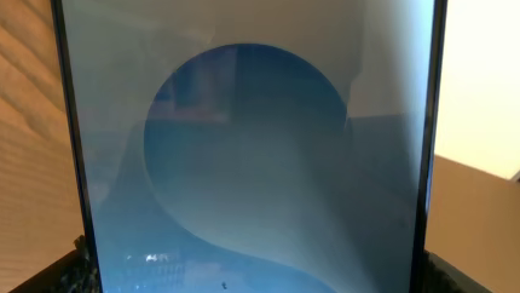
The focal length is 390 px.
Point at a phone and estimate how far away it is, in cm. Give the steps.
Position in the image: (249, 28)
Endpoints: (71, 135), (433, 135)
Span in pixels = 433 - 71 = 362 px
Physical span: about 7.2 cm
Depth = focal length * physical span / span in pixels = 390 * 7.2 / 362 = 7.8 cm
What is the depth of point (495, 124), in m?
0.66
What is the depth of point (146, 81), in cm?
7.5
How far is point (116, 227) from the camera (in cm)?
8.2
